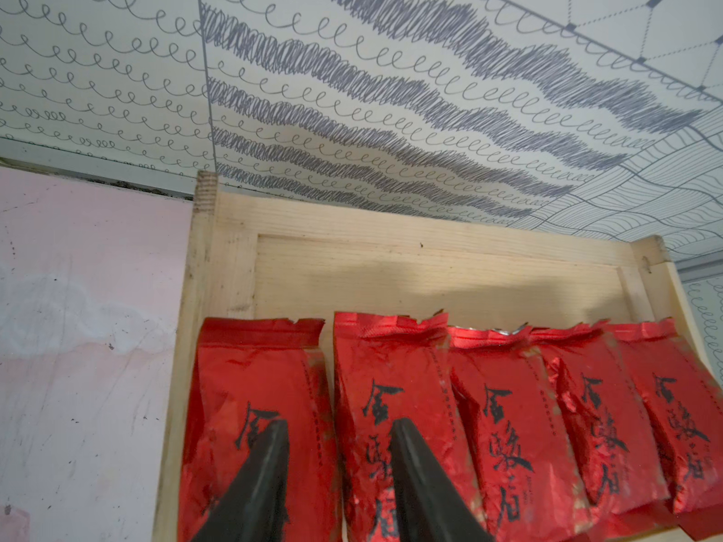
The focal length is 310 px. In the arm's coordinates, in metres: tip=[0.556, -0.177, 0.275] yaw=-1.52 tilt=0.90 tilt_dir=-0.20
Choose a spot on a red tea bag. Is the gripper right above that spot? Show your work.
Red tea bag: at (240, 396)
Going straight down, the gripper lands at: (329, 433)
Error right in the image ≈ -0.031 m
Error up in the image ≈ 0.012 m
Image right, in the arm's axes = (cos(yaw), sin(yaw)) = (cos(-1.52), sin(-1.52)) = (0.051, -0.999)
Image up, in the arm's axes = (-sin(yaw), cos(yaw)) = (0.999, 0.051)
Move = error right × image right + error up × image up = -0.031 × (0.051, -0.999) + 0.012 × (0.999, 0.051) = (0.010, 0.032) m
Goal = tip + move = (0.556, -0.177) + (0.010, 0.032) = (0.566, -0.145) m
Length of the move = √(0.010² + 0.032²) = 0.034 m
Lined up (within 0.02 m)? 0.034 ≥ 0.02, so no
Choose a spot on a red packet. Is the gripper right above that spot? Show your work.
Red packet: at (535, 502)
Going straight down, the gripper lands at: (329, 433)
Error right in the image ≈ 0.087 m
Error up in the image ≈ -0.026 m
Image right, in the arm's axes = (cos(yaw), sin(yaw)) = (cos(-1.52), sin(-1.52)) = (0.051, -0.999)
Image up, in the arm's axes = (-sin(yaw), cos(yaw)) = (0.999, 0.051)
Move = error right × image right + error up × image up = 0.087 × (0.051, -0.999) + (-0.026) × (0.999, 0.051) = (-0.022, -0.088) m
Goal = tip + move = (0.556, -0.177) + (-0.022, -0.088) = (0.534, -0.265) m
Length of the move = √((-0.022)² + (-0.088)²) = 0.091 m
Lined up (within 0.02 m)? 0.091 ≥ 0.02, so no
